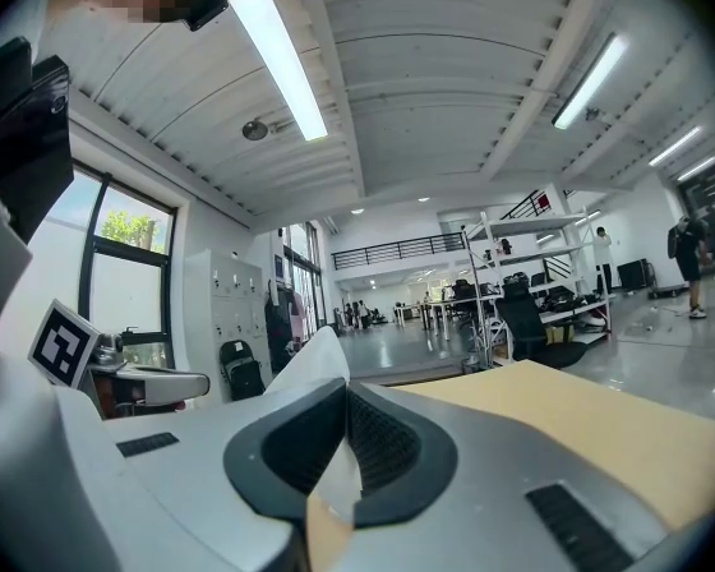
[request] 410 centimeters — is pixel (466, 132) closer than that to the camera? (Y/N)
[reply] Y
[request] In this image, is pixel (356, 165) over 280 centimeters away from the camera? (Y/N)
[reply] N
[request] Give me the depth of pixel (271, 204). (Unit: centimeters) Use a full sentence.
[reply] The range from the camera to pixel (271, 204) is 266.0 centimeters.
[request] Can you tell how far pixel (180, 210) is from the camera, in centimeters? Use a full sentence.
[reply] In camera coordinates, pixel (180, 210) has a depth of 167.4 centimeters.
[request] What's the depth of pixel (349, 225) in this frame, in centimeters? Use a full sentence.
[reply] The range from the camera to pixel (349, 225) is 494.6 centimeters.
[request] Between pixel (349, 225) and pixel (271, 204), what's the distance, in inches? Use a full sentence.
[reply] Pixel (349, 225) and pixel (271, 204) sit about 100.6 inches from each other.
